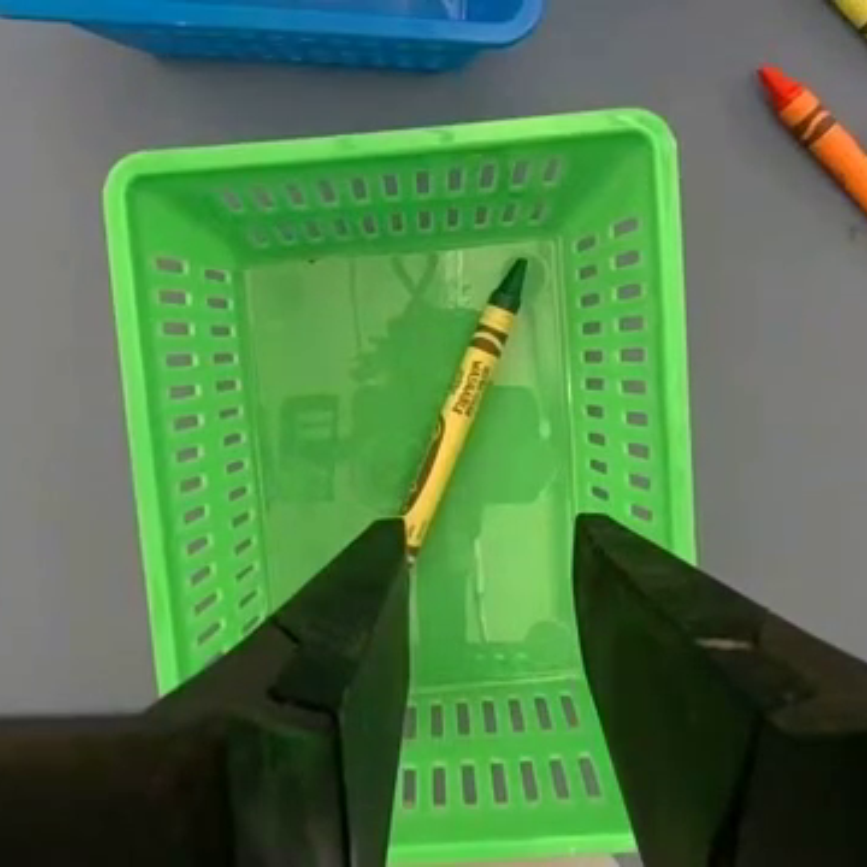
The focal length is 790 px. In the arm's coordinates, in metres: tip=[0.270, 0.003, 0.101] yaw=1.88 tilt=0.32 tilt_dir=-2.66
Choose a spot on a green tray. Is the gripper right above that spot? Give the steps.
Green tray: pixel (396, 458)
Going straight down, the gripper lands at: (476, 484)
Offset right in the image: about -0.022 m
Offset up in the image: about 0.007 m
Image right, in the arm's axes = (cos(yaw), sin(yaw)) = (cos(1.88), sin(1.88)) = (-0.304, 0.953)
Image up, in the arm's axes = (-sin(yaw), cos(yaw)) = (-0.953, -0.304)
Move = offset right * image right + offset up * image up = -0.022 * (-0.304, 0.953) + 0.007 * (-0.953, -0.304) = (0.000, -0.023) m
Target = tip + move = (0.270, 0.003) + (0.000, -0.023) = (0.270, -0.020) m
Distance to move = sqrt(0.000^2 + (-0.023)^2) = 0.023 m
Lined up (within 0.02 m)? 0.023 >= 0.02, so no
